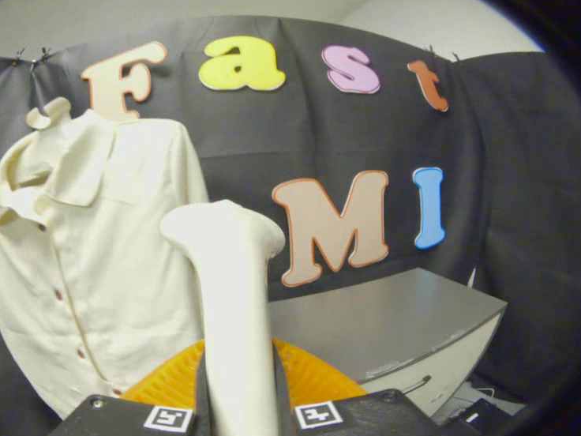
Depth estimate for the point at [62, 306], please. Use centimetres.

about 20.7 cm

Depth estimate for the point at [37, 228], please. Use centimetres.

about 20.0 cm

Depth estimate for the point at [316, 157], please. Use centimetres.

about 65.6 cm

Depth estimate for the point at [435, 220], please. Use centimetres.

about 80.5 cm

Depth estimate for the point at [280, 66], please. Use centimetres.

about 60.7 cm

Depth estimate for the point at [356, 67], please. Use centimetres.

about 67.7 cm

